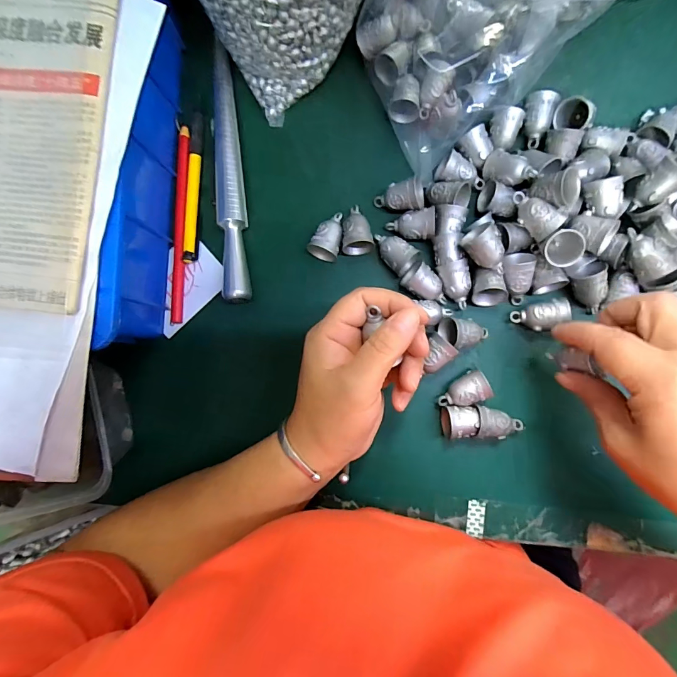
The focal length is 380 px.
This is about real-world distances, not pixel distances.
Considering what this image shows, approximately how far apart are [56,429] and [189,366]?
0.114 metres

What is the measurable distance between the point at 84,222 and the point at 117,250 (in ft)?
0.070

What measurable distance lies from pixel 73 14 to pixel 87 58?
1.04 inches

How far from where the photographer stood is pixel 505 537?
28.5 centimetres

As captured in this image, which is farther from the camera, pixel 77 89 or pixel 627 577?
pixel 627 577

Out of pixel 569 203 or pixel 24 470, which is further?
pixel 569 203

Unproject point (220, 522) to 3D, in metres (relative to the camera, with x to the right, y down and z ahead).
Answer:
(-0.071, 0.111, 0.228)

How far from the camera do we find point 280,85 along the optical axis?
0.999 ft

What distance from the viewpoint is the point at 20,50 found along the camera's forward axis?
221mm

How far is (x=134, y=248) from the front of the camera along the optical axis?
25.5 cm

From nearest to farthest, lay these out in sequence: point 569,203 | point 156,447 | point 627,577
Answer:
point 569,203 → point 156,447 → point 627,577

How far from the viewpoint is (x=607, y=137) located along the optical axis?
27.9 cm

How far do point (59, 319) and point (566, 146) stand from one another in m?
0.361

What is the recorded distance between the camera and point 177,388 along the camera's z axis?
0.317 metres

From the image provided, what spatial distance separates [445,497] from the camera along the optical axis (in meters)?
0.290

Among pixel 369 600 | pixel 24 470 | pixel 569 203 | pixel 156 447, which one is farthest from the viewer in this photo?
pixel 156 447

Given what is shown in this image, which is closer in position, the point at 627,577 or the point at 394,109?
the point at 394,109

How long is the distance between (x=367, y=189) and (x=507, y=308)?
0.488 ft

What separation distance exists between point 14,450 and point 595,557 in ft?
2.523

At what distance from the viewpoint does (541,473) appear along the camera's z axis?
0.946ft

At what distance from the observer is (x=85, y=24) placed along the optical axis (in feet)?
0.724

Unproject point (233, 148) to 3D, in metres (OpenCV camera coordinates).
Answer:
(-0.083, -0.151, 0.301)

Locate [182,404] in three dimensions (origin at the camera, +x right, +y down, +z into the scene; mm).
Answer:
(-132, 56, 319)
